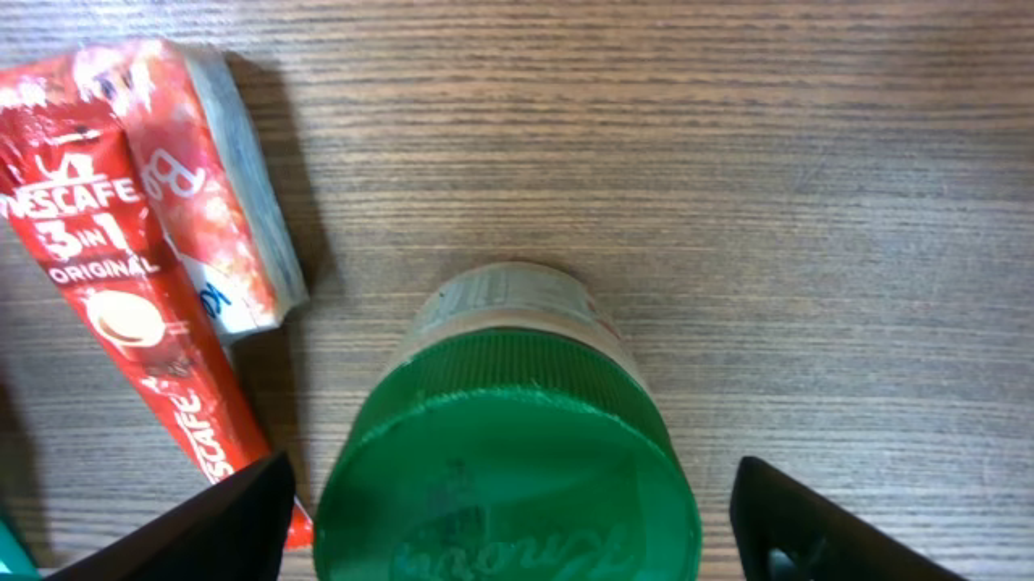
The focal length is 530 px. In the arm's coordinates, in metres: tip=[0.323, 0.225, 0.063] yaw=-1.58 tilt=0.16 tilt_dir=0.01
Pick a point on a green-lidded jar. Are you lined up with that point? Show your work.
Green-lidded jar: at (508, 478)
Going straight down, the gripper lands at: (510, 481)
Offset right in the image ≈ -0.001 m
Offset up in the image ≈ 0.009 m
Image right, in the arm's axes = (cos(yaw), sin(yaw)) = (cos(-1.58), sin(-1.58)) = (-0.009, -1.000)
Image up, in the arm's axes = (-sin(yaw), cos(yaw)) = (1.000, -0.009)
Move = offset right × image right + offset up × image up = -0.001 × (-0.009, -1.000) + 0.009 × (1.000, -0.009) = (0.009, 0.001) m
Target = tip + move = (0.323, 0.225) + (0.009, 0.001) = (0.332, 0.226) m
Distance to move = √(0.009² + 0.001²) = 0.009 m
Lined up (within 0.02 m)? 0.009 < 0.02, so yes
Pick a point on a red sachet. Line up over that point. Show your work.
Red sachet: at (76, 210)
Going straight down, the gripper lands at: (510, 481)
Offset right in the image ≈ -0.096 m
Offset up in the image ≈ 0.045 m
Image right, in the arm's axes = (cos(yaw), sin(yaw)) = (cos(-1.58), sin(-1.58)) = (-0.009, -1.000)
Image up, in the arm's axes = (-sin(yaw), cos(yaw)) = (1.000, -0.009)
Move = offset right × image right + offset up × image up = -0.096 × (-0.009, -1.000) + 0.045 × (1.000, -0.009) = (0.046, 0.096) m
Target = tip + move = (0.323, 0.225) + (0.046, 0.096) = (0.369, 0.321) m
Distance to move = √(0.046² + 0.096²) = 0.106 m
Lined up already (within 0.02 m)? 0.106 ≥ 0.02, so no
